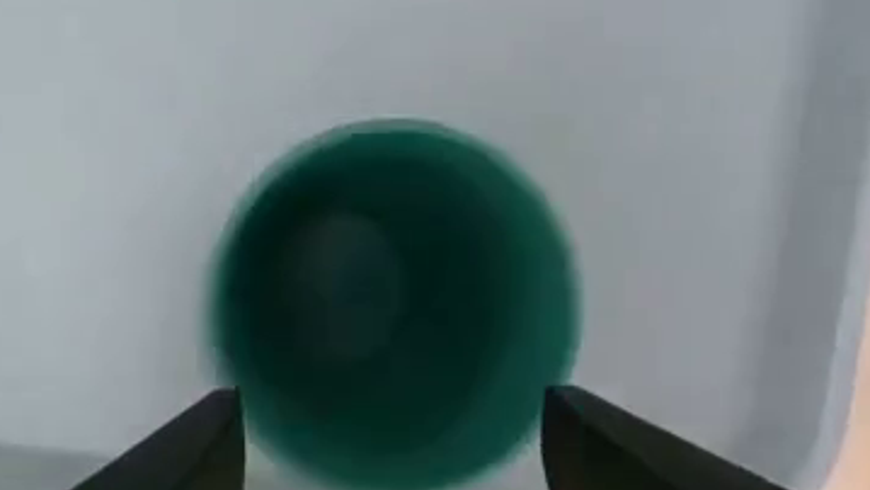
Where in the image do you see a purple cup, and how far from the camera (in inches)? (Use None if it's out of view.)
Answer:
None
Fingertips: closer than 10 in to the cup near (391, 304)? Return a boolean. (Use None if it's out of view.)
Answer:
true
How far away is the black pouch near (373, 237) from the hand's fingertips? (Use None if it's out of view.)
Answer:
None
